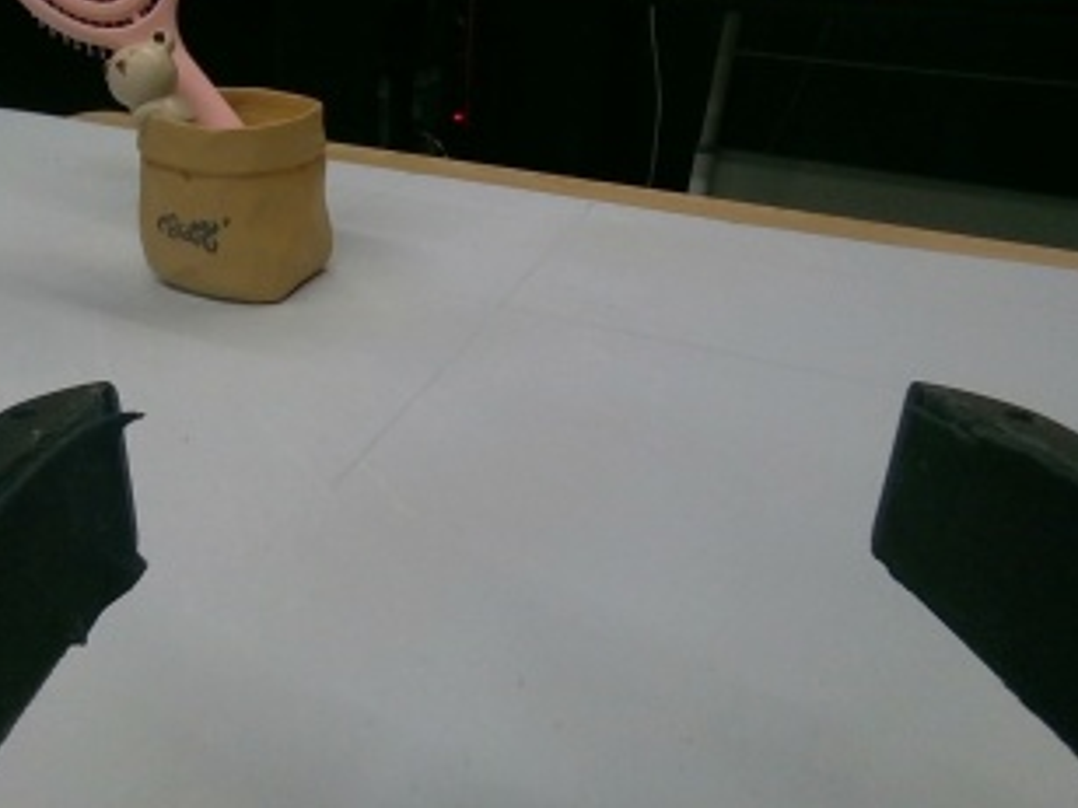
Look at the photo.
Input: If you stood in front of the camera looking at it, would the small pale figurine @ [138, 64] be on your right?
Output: Yes.
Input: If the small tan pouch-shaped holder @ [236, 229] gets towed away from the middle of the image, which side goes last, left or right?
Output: Right.
